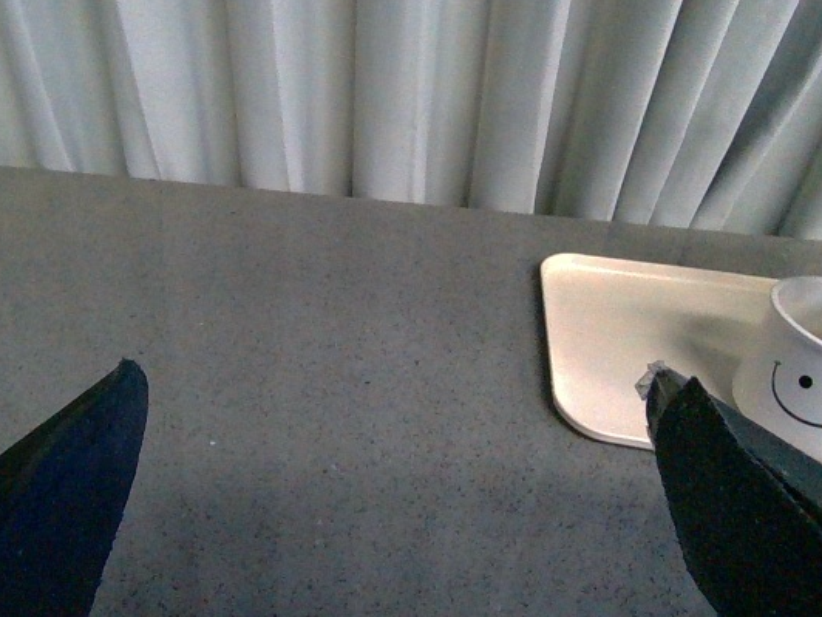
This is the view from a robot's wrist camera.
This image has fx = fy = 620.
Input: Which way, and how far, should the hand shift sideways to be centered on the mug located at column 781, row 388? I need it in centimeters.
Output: right: 27.7cm
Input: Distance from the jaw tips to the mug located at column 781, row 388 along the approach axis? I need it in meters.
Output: 0.219m
